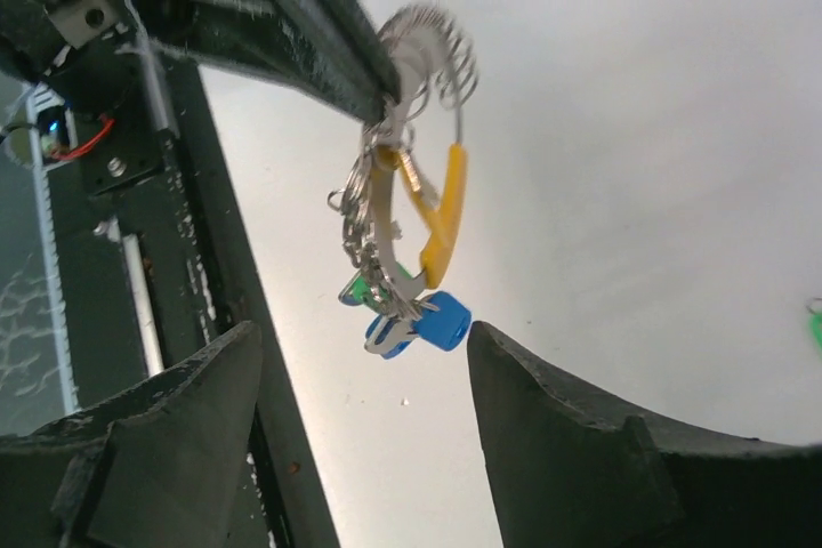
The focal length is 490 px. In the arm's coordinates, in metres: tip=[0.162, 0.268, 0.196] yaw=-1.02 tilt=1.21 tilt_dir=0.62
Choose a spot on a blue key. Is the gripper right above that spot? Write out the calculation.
Blue key: at (444, 322)
Where the gripper would land: (381, 348)
Error right in the picture ≈ 0.024 m
Error up in the picture ≈ 0.007 m
Picture right, in the arm's axes = (cos(yaw), sin(yaw)) = (cos(-1.02), sin(-1.02)) = (0.523, -0.852)
Picture up, in the arm's axes = (-sin(yaw), cos(yaw)) = (0.852, 0.523)
Move = error right · picture right + error up · picture up = 0.024 · (0.523, -0.852) + 0.007 · (0.852, 0.523) = (0.019, -0.017) m
Goal = tip + move = (0.162, 0.268) + (0.019, -0.017) = (0.181, 0.251) m
Distance to move = √(0.019² + (-0.017)²) = 0.025 m
Lined up (within 0.02 m)? 0.025 ≥ 0.02, so no
